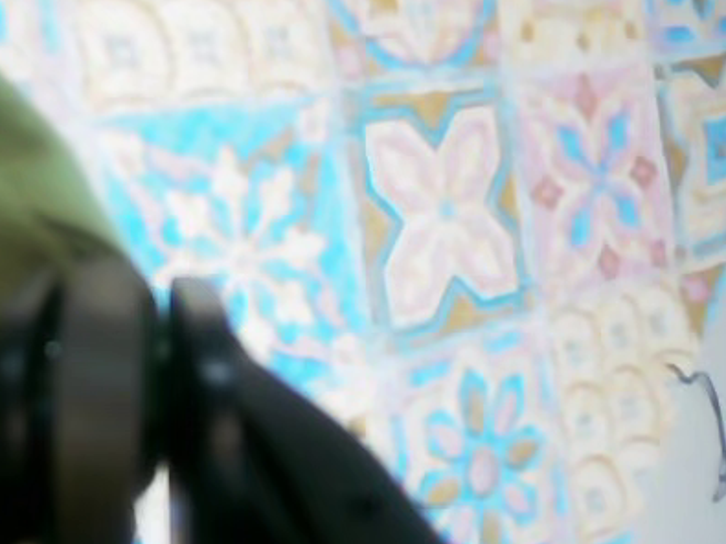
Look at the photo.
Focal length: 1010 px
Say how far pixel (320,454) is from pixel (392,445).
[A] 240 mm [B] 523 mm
A
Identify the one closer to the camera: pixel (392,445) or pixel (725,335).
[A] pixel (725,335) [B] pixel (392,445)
B
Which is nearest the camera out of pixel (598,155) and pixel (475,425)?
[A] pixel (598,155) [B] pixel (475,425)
B
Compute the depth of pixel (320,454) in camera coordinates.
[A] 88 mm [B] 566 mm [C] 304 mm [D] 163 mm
A
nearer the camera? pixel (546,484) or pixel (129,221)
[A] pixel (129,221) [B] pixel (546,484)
A
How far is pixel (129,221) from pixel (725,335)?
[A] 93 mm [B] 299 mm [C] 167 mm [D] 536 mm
B
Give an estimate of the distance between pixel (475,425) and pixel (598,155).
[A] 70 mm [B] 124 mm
B
